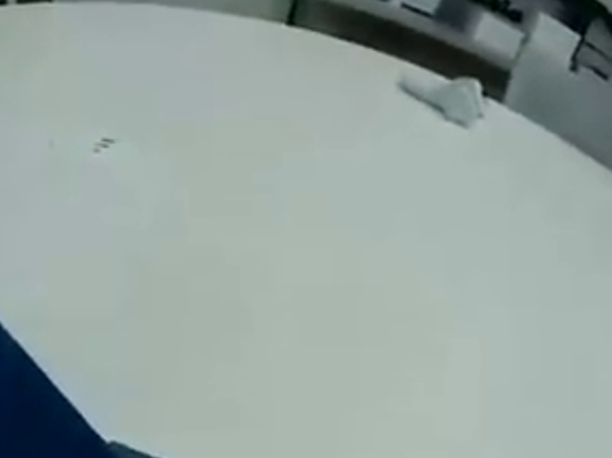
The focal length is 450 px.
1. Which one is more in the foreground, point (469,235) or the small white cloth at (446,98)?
Point (469,235).
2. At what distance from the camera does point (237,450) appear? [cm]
About 20.6 cm.
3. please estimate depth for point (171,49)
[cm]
About 61.0 cm.
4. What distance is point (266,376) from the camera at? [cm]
About 24.4 cm.
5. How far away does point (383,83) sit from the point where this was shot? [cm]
About 69.7 cm.
